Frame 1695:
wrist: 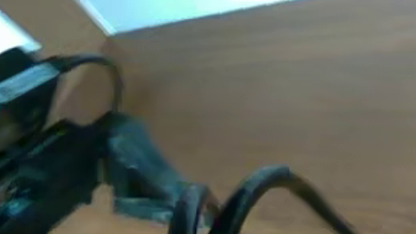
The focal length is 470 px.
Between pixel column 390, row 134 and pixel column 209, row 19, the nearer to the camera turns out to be pixel column 390, row 134.
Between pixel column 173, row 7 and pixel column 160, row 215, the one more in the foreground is pixel column 160, row 215.
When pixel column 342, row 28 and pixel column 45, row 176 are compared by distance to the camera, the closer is pixel column 45, row 176.
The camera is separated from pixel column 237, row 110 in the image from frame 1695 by 73 cm.
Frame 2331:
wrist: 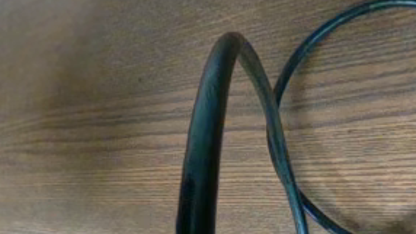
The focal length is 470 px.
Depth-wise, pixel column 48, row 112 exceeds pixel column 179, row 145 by 10 cm.
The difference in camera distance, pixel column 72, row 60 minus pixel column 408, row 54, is 17 cm.
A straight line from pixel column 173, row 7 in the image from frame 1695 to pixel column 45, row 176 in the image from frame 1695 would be 82 cm long.
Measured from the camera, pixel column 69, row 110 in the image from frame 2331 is 39 cm away.
